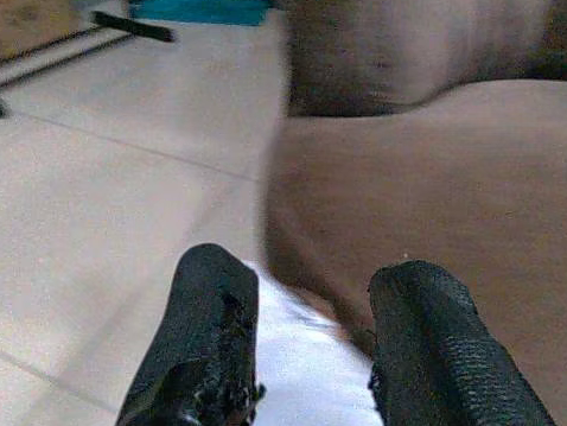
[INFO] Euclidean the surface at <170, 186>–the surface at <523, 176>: 0.735 meters.
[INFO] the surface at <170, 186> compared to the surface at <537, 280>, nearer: The surface at <537, 280>.
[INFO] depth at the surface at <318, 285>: 0.342 meters.
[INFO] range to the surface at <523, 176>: 0.356 meters.
